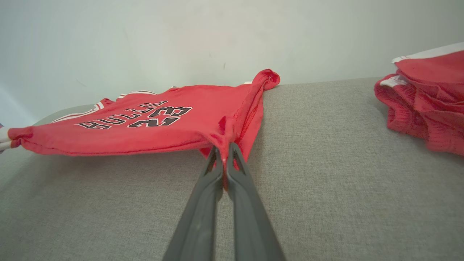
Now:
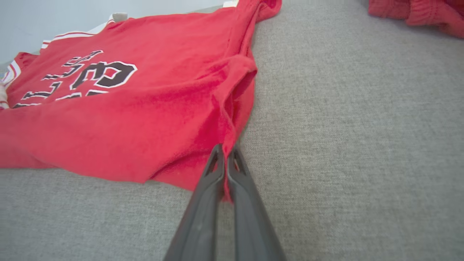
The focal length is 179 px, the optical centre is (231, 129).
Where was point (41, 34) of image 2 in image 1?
[95, 87]
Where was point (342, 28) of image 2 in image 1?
[360, 143]
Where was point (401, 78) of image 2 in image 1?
[418, 218]
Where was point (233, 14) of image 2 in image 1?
[259, 113]
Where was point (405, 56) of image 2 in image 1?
[424, 188]
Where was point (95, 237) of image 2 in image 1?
out of view
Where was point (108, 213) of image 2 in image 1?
out of view
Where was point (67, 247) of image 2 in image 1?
out of view
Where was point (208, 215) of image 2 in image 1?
on the gripper
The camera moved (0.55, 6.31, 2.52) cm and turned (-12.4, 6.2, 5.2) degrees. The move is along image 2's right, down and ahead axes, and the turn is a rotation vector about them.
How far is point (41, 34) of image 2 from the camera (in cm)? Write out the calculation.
In image 1: (95, 87)
Lens distortion: too large to triangulate
Depth: about 53.1 cm
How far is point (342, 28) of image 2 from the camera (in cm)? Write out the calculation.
In image 1: (360, 143)
Lens distortion: small
With the camera's turn undone = (360, 143) rotated by (12.4, -6.2, -5.2) degrees = (333, 94)
Parallax in y = 94 - 28 = 66 px
Pixels from centre = 94 - 129 = -35 px
Depth = (focal length * move down - pixels from centre * move ahead) / parallax = (179 * 6.31 - (-35) * 2.52) / 66 = (1129.49 - (-88.2)) / 66 = 1217.69 / 66 = 18.4 cm
